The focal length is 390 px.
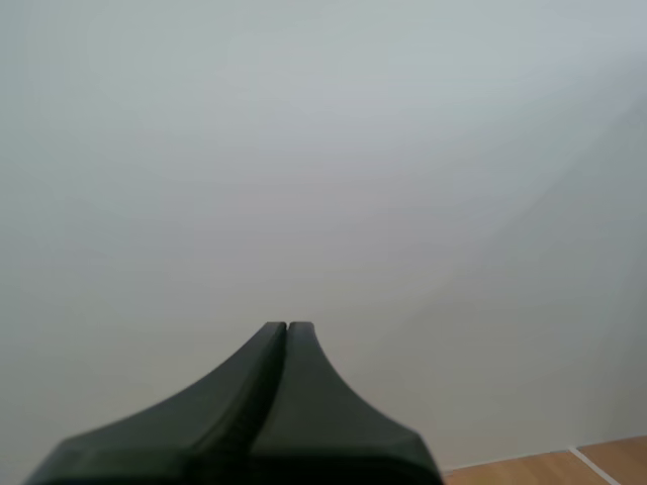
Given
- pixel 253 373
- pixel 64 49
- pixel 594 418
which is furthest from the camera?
pixel 594 418

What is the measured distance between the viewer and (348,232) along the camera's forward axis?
529 mm

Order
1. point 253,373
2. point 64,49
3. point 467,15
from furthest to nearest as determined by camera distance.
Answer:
1. point 467,15
2. point 64,49
3. point 253,373

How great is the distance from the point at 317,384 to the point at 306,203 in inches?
17.47

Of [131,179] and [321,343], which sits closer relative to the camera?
[131,179]

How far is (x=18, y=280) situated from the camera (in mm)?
469

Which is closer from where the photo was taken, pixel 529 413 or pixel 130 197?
pixel 130 197

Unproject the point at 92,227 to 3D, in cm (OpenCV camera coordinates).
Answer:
(-29.0, -1.5, 47.4)

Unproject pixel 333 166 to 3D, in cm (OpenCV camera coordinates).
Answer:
(0.4, -9.7, 51.5)

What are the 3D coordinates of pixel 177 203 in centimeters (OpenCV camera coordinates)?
(-19.0, -4.5, 48.7)

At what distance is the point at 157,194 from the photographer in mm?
481

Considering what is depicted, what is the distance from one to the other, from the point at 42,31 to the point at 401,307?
0.54 m

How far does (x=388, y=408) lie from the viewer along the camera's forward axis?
0.56 meters

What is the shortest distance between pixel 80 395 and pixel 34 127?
33.4 cm

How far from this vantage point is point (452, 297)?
56.3 cm

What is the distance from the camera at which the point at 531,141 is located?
1.835ft

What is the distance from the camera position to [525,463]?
0.59 meters

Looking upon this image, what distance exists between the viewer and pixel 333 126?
1.669 ft

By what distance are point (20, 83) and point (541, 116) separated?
26.00 inches

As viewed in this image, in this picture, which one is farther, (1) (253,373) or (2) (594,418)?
(2) (594,418)

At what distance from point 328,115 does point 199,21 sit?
7.34 inches

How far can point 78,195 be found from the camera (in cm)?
46.6

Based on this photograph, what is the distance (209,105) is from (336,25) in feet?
0.62
